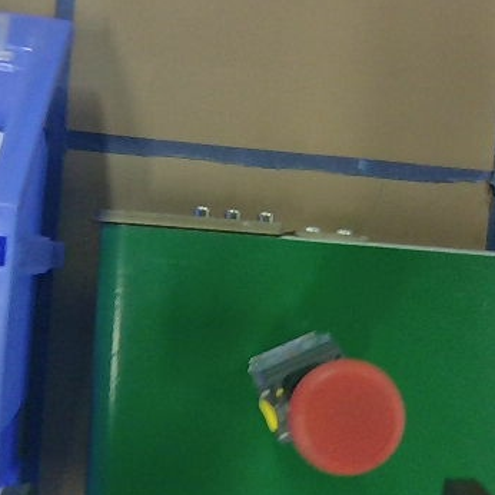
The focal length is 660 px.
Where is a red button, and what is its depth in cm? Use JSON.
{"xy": [345, 418], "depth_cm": 24.0}
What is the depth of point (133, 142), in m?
0.354
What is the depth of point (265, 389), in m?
0.278
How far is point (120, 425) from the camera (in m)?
0.285
